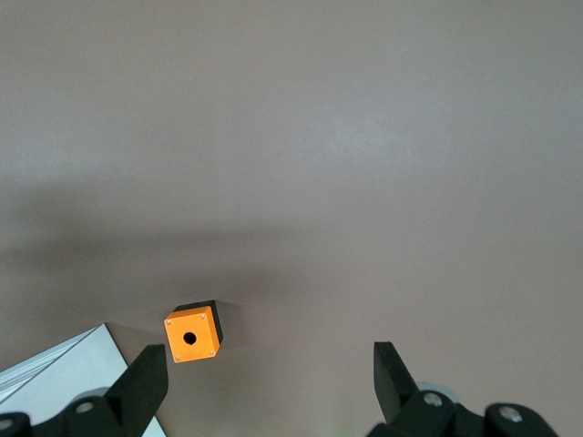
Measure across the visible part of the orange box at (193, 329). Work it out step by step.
Real size ≈ 9.5 cm
Edge pixels: (189, 304), (198, 358)
Size in the image = √((198 - 189)² + (358 - 304)²) = 55 px
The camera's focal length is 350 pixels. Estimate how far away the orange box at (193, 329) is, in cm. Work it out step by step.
Distance from the camera = focal length × real size / size in the image = 350 × 9.5 / 55 = 60.5 cm
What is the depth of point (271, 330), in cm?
64.2
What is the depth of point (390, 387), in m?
0.123
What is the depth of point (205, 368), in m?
0.656
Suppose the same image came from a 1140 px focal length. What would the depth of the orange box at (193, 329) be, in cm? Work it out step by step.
Distance from the camera = focal length × real size / size in the image = 1140 × 9.5 / 55 = 196.9 cm
